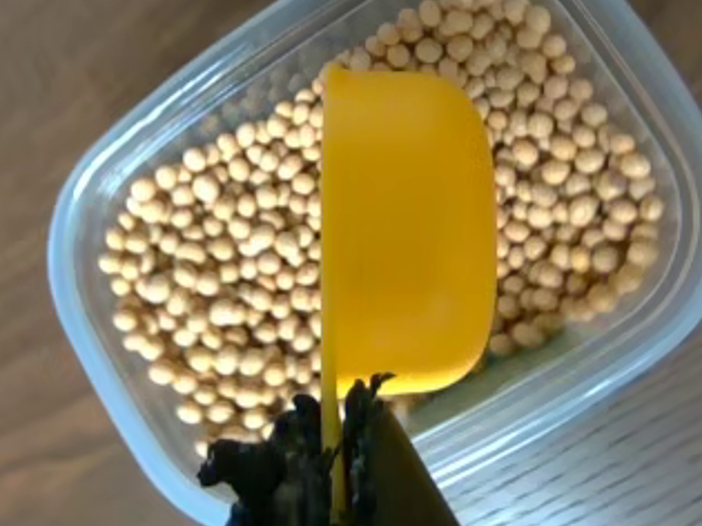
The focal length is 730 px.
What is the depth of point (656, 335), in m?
0.155
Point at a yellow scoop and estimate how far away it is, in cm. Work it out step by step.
Position in the image: (408, 203)
Opposite edges: (407, 74), (407, 391)
Apparent span = 391 − 74 = 317 px
Physical span ≈ 5.3 cm
Distance = focal length × physical span ÷ apparent span = 730 × 5.3 ÷ 317 = 12.2 cm
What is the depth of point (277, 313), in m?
0.204
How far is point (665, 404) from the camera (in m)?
0.226
